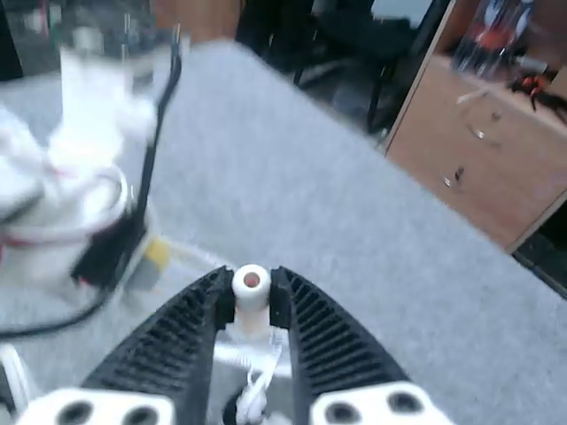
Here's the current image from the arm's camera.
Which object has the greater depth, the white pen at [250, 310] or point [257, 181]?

point [257, 181]

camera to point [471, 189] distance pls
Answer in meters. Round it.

1.29 m

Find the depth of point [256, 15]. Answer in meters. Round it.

2.15 m

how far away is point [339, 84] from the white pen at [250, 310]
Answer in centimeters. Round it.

206 cm

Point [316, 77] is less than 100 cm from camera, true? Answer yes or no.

no

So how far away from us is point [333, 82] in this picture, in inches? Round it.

81 in

